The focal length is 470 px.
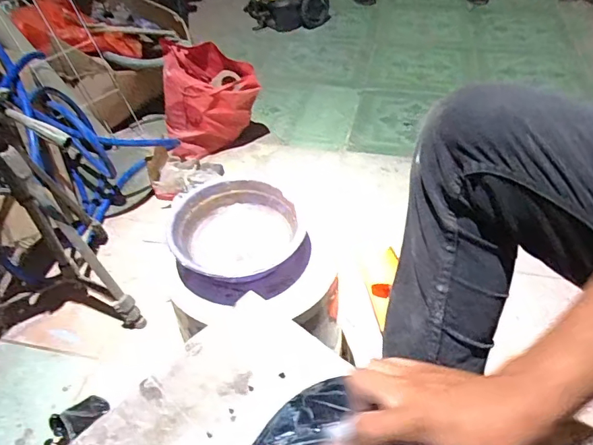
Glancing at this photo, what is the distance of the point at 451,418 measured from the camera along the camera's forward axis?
337mm

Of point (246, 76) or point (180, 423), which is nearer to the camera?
point (180, 423)

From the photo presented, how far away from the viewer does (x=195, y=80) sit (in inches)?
51.09

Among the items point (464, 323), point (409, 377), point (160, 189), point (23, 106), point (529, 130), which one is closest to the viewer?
point (409, 377)

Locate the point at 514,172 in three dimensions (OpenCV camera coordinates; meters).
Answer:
(0.197, -0.045, 0.428)

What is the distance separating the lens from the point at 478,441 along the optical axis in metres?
0.329

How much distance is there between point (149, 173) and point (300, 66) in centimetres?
81.3

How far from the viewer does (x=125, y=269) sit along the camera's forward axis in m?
1.163

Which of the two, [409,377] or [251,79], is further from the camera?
[251,79]

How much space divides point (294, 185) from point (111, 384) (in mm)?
697

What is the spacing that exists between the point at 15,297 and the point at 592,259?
1049 mm

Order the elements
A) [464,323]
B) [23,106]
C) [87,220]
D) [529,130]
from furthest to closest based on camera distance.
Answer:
[87,220] > [23,106] > [464,323] > [529,130]

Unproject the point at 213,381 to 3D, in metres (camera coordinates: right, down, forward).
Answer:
(-0.088, 0.168, 0.499)

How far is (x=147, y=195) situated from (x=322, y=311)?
78.7cm

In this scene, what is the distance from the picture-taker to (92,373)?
95.8cm

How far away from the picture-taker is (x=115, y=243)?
1212 mm

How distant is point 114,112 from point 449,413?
1409mm

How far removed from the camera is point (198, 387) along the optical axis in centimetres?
49.7

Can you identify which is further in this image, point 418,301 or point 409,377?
point 418,301

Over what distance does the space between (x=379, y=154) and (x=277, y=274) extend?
83.7 cm

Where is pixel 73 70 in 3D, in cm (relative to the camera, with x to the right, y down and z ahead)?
(-63.3, -43.0, 134.0)

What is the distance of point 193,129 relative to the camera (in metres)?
1.355

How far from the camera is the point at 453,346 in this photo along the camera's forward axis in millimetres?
503
